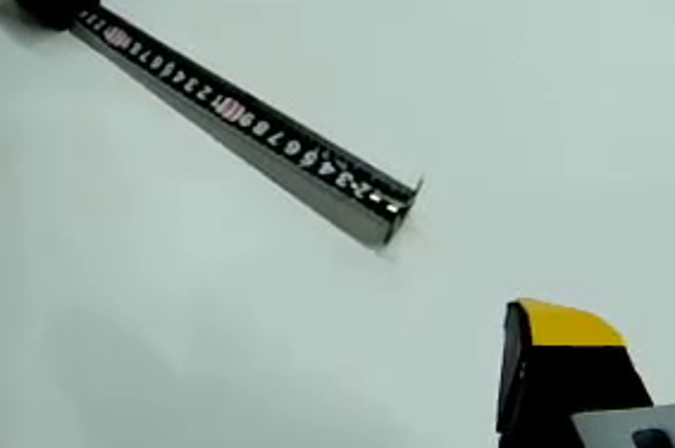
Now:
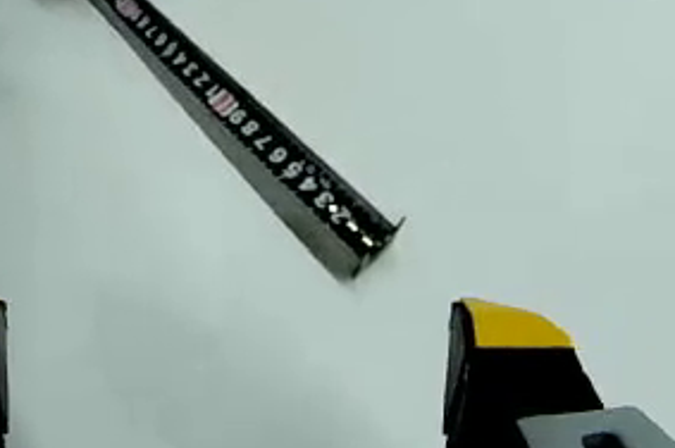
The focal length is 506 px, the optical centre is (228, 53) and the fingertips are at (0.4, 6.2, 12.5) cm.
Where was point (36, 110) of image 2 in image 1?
[42, 141]
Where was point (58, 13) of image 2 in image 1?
[42, 49]
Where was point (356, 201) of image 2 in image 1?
[374, 175]
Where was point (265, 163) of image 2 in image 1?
[283, 156]
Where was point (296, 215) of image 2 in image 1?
[320, 197]
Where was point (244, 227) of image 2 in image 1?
[264, 217]
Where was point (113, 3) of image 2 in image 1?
[101, 35]
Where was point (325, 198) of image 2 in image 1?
[345, 178]
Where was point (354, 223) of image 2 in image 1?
[376, 194]
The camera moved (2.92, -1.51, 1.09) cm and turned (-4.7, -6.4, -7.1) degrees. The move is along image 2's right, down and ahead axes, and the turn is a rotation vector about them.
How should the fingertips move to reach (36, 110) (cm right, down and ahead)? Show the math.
Same point in image 1: (42, 141)
Lens distortion: small
With the camera's turn undone = (42, 141) rotated by (4.7, 6.4, 7.1) degrees = (99, 77)
Shift in x = 99 - 36 = 63 px
Pixels from centre = 99 - 228 = -129 px
Depth = (focal length * move right - pixels from centre * move ahead) / shift = (506 * 2.92 - (-129) * 1.09) / 63 = (1477.52 - (-140.61)) / 63 = 1618.13 / 63 = 25.7 cm
Right of the camera: about -10.2 cm
Down from the camera: about 3.1 cm
Offset = (right, down, depth) - fingertips = (-10.2, 3.1, 25.7) - (0.4, 6.2, 12.5) = (-10.6, -3.1, 13.2) cm
Between the fingers? no
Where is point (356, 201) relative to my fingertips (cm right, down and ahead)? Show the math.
Same point in image 1: (374, 175)
Lens distortion: small
With the camera's turn undone = (374, 175) rotated by (4.7, 6.4, 7.1) degrees = (420, 156)
Shift in x = 420 - 356 = 64 px
Pixels from centre = 420 - 228 = 192 px
Depth = (focal length * move right - pixels from centre * move ahead) / shift = (506 * 2.92 - 192 * 1.09) / 64 = (1477.52 - 209.28) / 64 = 1268.24 / 64 = 19.8 cm
Right of the camera: about 5.3 cm
Down from the camera: about 6.1 cm
Offset = (right, down, depth) - fingertips = (5.3, 6.1, 19.8) - (0.4, 6.2, 12.5) = (4.9, -0.1, 7.3) cm
Between the fingers? no
